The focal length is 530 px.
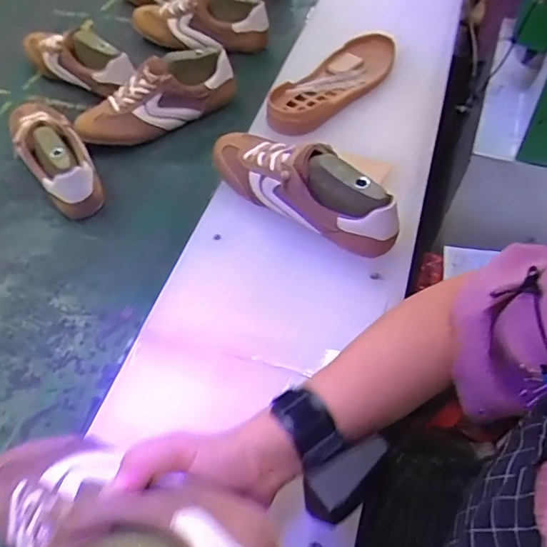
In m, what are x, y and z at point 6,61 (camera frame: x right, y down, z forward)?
(-0.638, -0.507, 1.258)

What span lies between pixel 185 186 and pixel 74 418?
36.2cm

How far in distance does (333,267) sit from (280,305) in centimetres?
7.2

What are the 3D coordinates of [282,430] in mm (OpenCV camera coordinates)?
(6, 111, 375)

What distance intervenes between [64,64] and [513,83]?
770 millimetres

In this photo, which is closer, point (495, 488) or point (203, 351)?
point (495, 488)

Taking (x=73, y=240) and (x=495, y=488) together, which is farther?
(x=73, y=240)

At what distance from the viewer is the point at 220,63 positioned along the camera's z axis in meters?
0.82

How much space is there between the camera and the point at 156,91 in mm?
789

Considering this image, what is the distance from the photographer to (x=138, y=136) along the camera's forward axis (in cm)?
80.9

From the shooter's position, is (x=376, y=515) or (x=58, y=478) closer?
(x=58, y=478)

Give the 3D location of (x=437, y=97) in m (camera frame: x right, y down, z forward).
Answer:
(0.256, -0.275, 0.824)

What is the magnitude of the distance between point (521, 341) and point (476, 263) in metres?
0.60

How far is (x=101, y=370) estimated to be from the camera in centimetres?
55.4

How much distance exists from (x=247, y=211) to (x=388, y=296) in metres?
0.19

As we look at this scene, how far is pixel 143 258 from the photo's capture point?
678 millimetres

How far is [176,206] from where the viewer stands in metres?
0.74

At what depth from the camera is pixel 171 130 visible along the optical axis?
2.711ft

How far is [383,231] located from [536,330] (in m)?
0.23

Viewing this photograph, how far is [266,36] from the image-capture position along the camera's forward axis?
3.043 feet

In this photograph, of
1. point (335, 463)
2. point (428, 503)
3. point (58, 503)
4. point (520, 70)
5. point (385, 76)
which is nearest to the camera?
point (58, 503)

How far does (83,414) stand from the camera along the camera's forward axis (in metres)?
0.52

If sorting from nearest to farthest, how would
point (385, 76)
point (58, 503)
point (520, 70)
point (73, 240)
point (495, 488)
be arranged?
point (495, 488) → point (58, 503) → point (73, 240) → point (385, 76) → point (520, 70)
